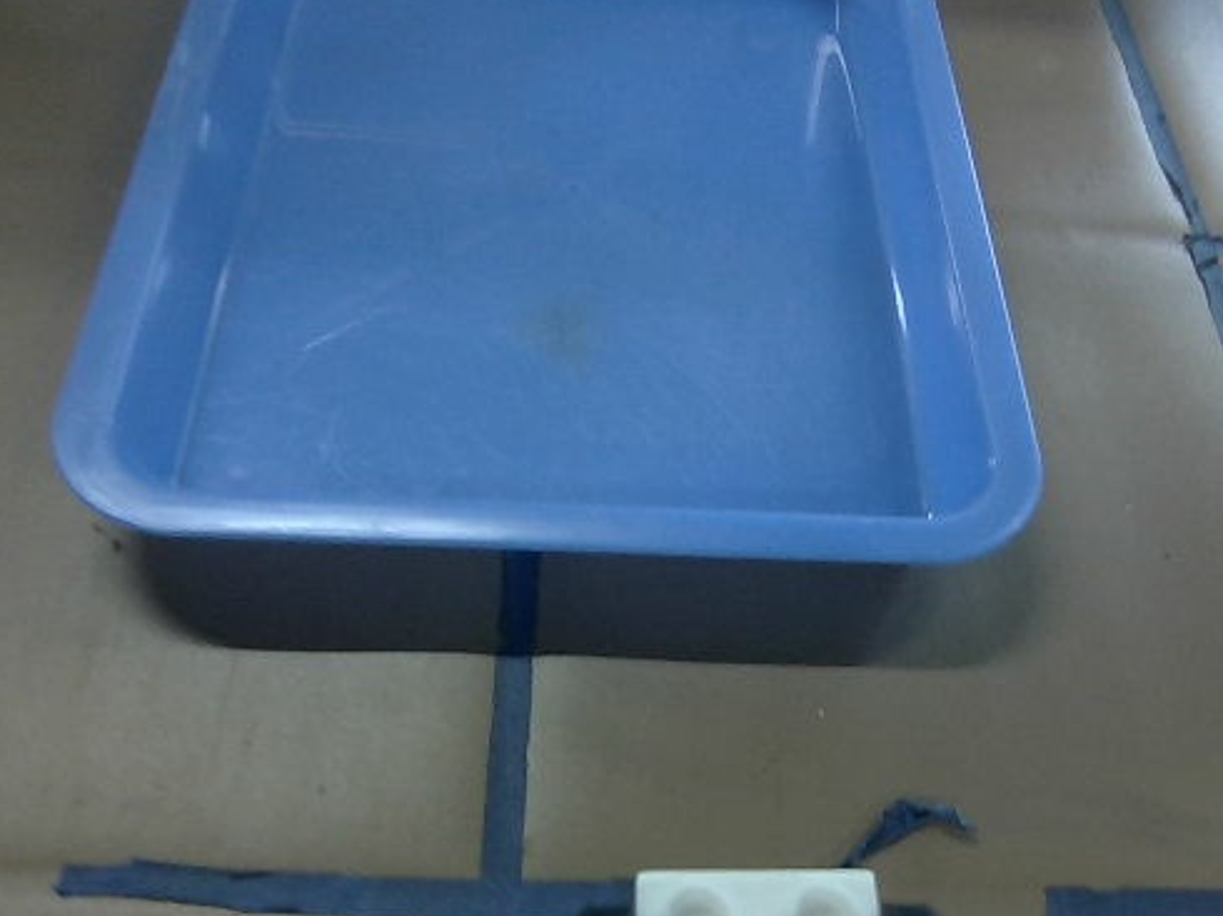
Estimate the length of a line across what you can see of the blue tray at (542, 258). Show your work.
Physical size ≈ 26.4 cm
Edges: (106, 264), (994, 264)
Size in pixels = 994 - 106 = 888 px
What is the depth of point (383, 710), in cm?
29.9
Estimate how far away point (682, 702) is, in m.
0.31
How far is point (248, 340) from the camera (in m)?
0.36
